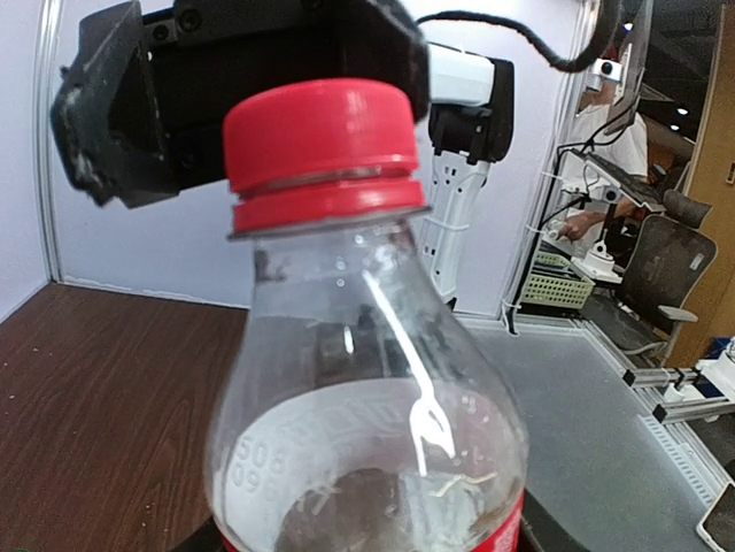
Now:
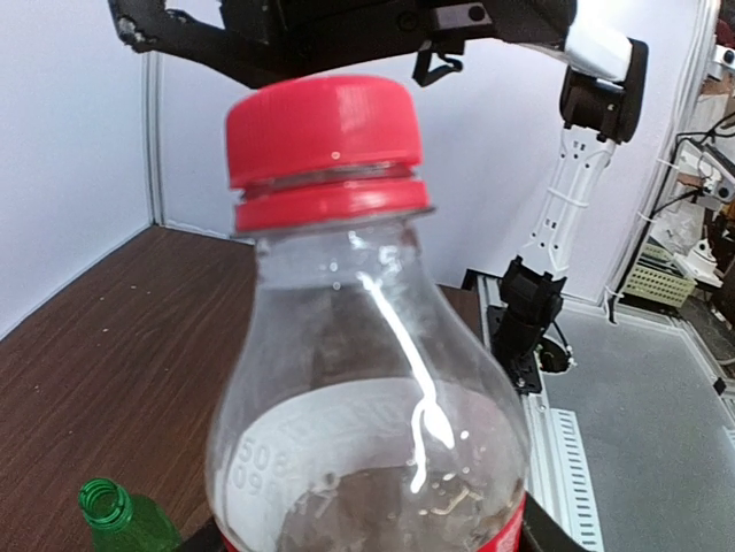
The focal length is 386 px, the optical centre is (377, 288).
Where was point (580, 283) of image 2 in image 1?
[475, 300]
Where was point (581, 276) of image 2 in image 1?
[475, 294]
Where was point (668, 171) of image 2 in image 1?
[553, 183]
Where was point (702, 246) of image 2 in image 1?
[599, 248]
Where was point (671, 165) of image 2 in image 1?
[555, 176]
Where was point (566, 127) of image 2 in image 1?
[436, 153]
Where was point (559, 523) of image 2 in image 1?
hidden
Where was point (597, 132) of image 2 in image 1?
[467, 155]
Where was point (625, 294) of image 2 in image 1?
[523, 305]
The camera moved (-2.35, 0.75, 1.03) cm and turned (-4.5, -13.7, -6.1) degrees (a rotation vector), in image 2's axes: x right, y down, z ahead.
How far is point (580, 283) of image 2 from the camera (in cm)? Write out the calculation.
Match in image 1: (475, 300)
Lens distortion: too large to triangulate
Estimated depth ≈ 71.5 cm
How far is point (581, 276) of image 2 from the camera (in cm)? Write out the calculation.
Match in image 1: (475, 294)
Lens distortion: too large to triangulate
Estimated depth ≈ 70.8 cm
